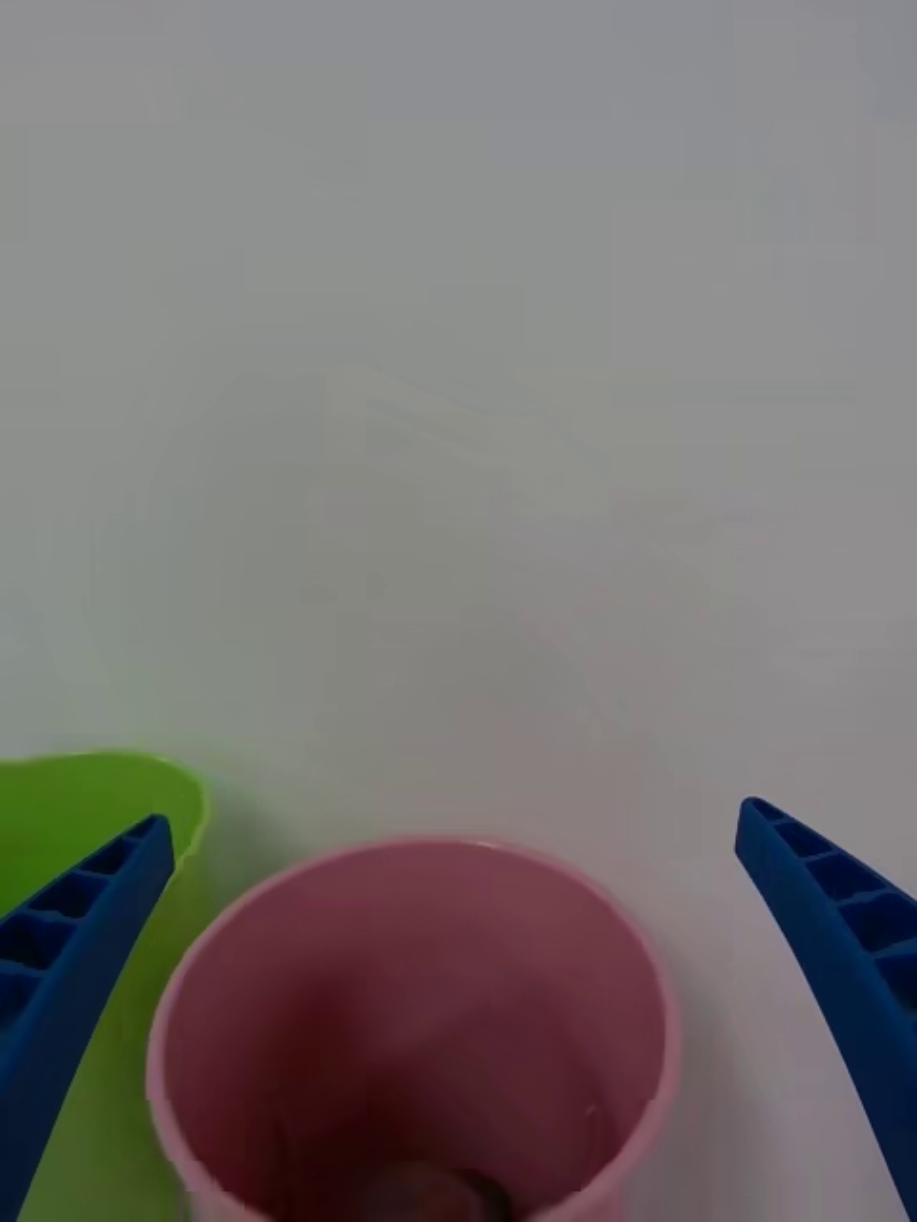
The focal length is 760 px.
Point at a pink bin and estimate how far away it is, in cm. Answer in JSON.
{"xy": [409, 1011], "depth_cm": 33.0}
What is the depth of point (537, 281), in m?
0.269
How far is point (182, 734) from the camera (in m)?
0.422
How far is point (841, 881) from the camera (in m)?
0.121
